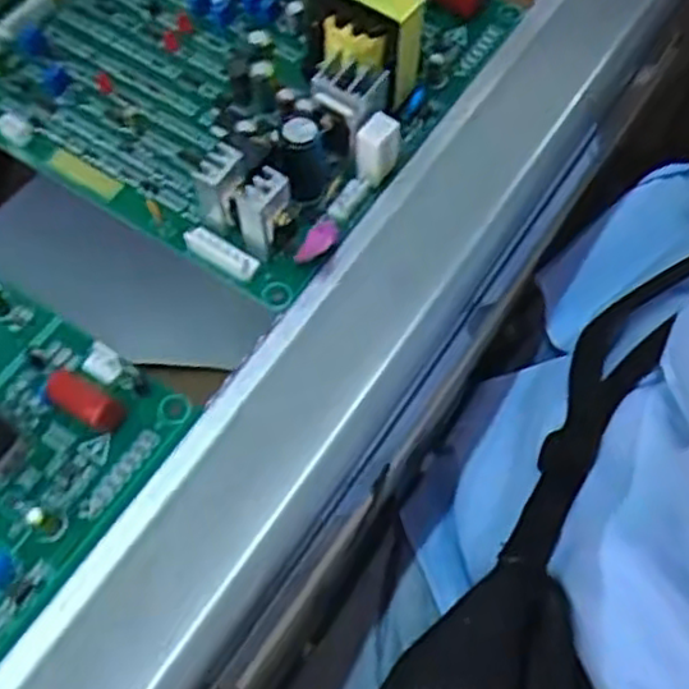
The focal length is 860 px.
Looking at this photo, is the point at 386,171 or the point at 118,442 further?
the point at 386,171

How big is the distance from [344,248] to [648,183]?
0.850ft

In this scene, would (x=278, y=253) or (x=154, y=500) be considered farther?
(x=278, y=253)

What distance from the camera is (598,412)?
0.367 metres

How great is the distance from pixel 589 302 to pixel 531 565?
0.516 ft

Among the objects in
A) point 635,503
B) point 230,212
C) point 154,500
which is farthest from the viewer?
point 635,503

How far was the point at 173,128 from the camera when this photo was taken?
337 mm

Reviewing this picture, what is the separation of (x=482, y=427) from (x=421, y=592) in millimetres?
86

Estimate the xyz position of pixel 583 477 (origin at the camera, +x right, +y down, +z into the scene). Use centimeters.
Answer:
(10.0, 5.6, 35.8)

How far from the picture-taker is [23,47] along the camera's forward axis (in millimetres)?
356

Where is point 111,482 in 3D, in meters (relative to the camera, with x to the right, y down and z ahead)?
(-0.073, 0.043, 0.270)

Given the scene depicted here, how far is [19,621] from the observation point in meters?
0.251

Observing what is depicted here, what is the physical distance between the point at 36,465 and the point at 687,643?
0.794 feet

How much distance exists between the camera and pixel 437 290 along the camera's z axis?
29.2cm

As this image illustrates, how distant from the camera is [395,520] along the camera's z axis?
1.325 ft

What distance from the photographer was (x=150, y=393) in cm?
28.1

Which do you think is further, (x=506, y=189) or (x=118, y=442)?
(x=506, y=189)

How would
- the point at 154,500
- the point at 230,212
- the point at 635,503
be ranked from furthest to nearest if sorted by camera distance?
the point at 635,503 → the point at 230,212 → the point at 154,500

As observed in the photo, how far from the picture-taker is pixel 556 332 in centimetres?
44.1

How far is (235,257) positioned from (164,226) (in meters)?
0.034

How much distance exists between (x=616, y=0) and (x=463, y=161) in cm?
11.6

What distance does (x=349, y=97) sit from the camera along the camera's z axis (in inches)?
11.72

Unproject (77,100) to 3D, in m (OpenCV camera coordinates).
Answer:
(-0.106, -0.097, 0.343)
